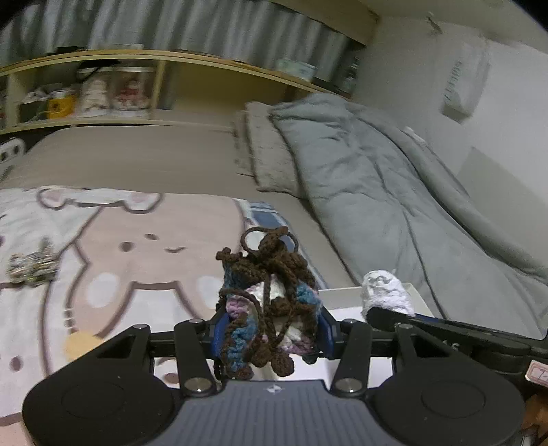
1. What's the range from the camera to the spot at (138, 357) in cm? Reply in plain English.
Roughly 7.1 cm from the viewpoint.
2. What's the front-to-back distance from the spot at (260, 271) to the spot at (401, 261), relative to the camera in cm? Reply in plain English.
Just about 33.6 cm.
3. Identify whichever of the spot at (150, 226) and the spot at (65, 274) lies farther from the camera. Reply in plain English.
The more distant is the spot at (150, 226).
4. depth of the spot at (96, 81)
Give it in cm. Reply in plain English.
Maybe 67.1 cm.
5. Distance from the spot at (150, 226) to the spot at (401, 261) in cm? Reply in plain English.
That's roughly 49.1 cm.
